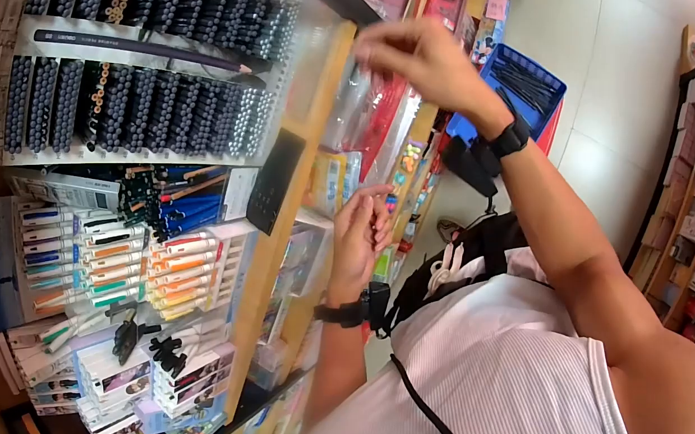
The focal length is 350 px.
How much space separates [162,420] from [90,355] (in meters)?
0.20

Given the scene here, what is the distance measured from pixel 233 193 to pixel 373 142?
0.30 metres

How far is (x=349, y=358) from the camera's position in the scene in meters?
0.46

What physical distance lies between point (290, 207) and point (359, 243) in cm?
13.6

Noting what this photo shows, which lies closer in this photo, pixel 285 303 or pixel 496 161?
pixel 496 161

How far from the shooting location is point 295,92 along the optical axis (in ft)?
1.55

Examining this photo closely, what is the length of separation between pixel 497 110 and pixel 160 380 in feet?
2.06

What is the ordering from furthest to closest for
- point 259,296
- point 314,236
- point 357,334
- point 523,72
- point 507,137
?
point 523,72 → point 314,236 → point 259,296 → point 357,334 → point 507,137

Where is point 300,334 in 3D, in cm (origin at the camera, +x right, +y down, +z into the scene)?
(-11.9, 30.3, 85.1)

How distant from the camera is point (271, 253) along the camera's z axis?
1.763ft

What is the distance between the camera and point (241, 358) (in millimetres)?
608

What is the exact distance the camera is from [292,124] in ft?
1.59

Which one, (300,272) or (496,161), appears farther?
(300,272)

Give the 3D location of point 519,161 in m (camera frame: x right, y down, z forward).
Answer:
(0.170, -0.055, 0.308)

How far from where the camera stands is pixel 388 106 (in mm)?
622

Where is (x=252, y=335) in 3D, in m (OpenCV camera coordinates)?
(-0.172, 0.219, 0.594)

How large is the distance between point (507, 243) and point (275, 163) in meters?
0.37

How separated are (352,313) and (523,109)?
30.50 inches

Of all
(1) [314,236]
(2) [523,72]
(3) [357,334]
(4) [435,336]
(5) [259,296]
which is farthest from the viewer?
(2) [523,72]

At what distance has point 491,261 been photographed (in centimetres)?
46.6

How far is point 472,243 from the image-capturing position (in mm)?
579

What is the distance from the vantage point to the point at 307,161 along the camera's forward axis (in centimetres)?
49.5

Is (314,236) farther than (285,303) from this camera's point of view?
No
